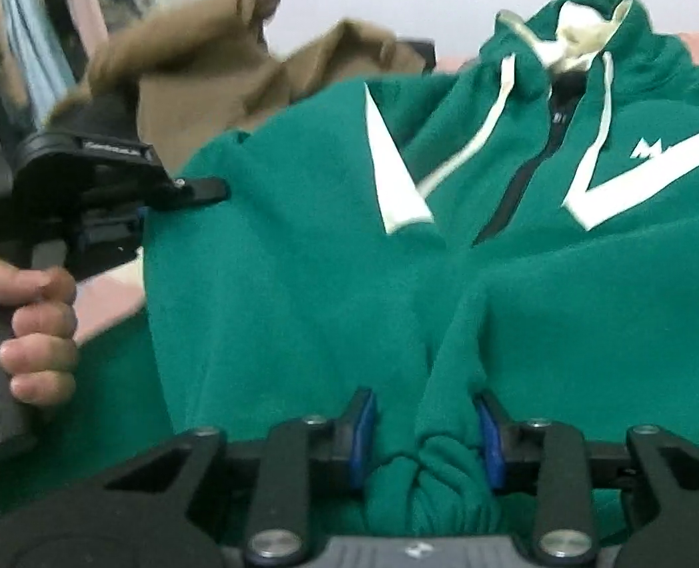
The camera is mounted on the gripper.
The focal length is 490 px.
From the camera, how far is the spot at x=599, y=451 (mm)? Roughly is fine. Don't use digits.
Eighty-two millimetres
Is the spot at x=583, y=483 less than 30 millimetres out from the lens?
No
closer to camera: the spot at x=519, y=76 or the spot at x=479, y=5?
The spot at x=519, y=76
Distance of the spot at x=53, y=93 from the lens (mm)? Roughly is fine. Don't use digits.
One thousand two hundred seventy-two millimetres
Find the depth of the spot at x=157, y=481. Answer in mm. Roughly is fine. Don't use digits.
Eighty millimetres
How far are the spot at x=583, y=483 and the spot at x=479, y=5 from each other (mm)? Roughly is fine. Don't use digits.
One thousand six hundred eighty-five millimetres
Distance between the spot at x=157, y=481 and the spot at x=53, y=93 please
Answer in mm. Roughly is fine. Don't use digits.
One thousand six hundred twenty-six millimetres
